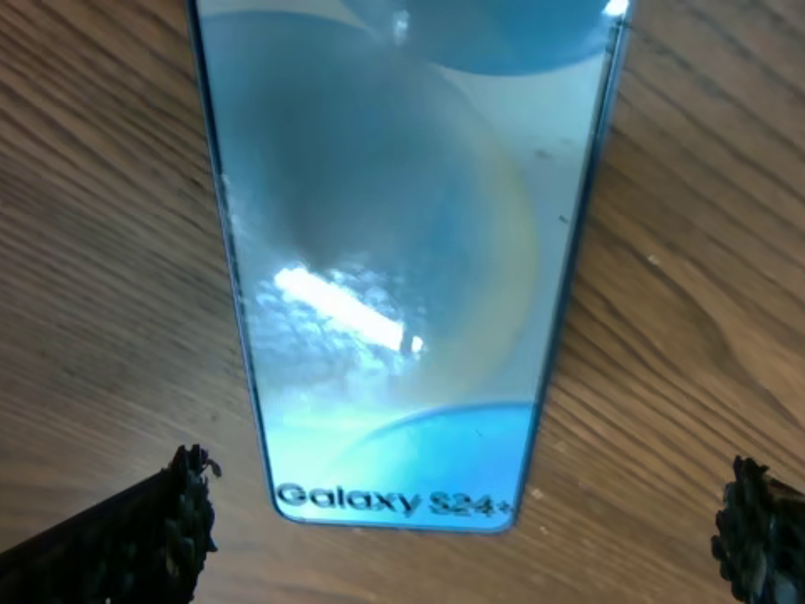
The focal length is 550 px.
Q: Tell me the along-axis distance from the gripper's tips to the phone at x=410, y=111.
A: 3.5 centimeters
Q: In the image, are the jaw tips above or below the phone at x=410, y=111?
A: below
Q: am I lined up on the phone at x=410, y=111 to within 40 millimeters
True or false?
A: false
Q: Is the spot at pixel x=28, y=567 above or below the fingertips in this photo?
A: below
